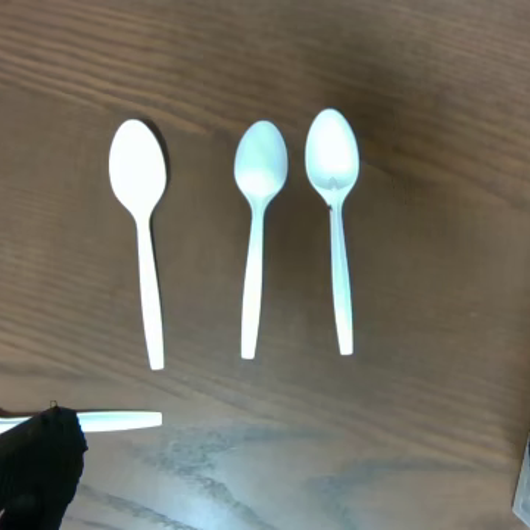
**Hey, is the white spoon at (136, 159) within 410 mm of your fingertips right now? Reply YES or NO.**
YES.

